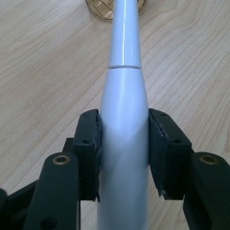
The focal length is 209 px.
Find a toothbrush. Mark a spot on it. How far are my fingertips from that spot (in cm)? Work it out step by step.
Where the fingertips would meet: at (119, 128), depth: about 11.4 cm
Toothbrush: at (124, 110), depth: about 9.0 cm
Ahead = object depth - fingertip depth = 9.0 - 11.4 = -2.4 cm
Right of the fingertips: about 0.0 cm
Down from the fingertips: about -0.9 cm
Straight-line distance = sqrt(ahead^2 + right^2 + down^2) = sqrt((-2.4)^2 + 0.0^2 + (-0.9)^2) = 2.6 cm
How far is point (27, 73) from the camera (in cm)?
21.8
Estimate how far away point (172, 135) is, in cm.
7.8
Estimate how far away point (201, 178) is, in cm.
6.2
